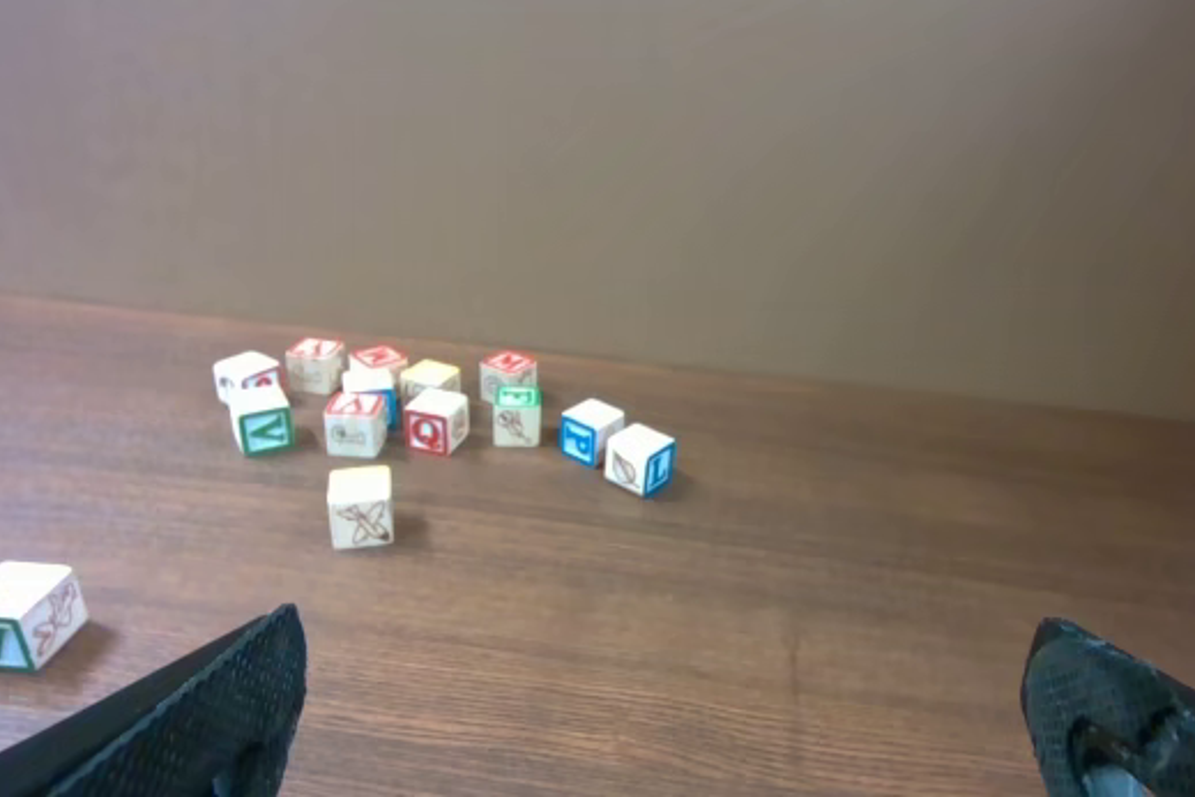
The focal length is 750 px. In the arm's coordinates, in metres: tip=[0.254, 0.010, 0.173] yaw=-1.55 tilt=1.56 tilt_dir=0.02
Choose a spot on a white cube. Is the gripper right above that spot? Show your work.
White cube: at (19, 613)
Where the gripper would land: below the image
Gap right in the image ≈ -0.236 m
Gap up in the image ≈ 0.148 m
Image right, in the arm's axes = (cos(yaw), sin(yaw)) = (cos(-1.55), sin(-1.55)) = (0.021, -1.000)
Image up, in the arm's axes = (-sin(yaw), cos(yaw)) = (1.000, 0.021)
Move = gap right · image right + gap up · image up = -0.236 · (0.021, -1.000) + 0.148 · (1.000, 0.021) = (0.143, 0.239) m
New position = tip + move = (0.254, 0.010) + (0.143, 0.239) = (0.397, 0.249) m
Length of the move = √(0.143² + 0.239²) = 0.279 m
Lined up (within 0.02 m)? 0.279 ≥ 0.02, so no
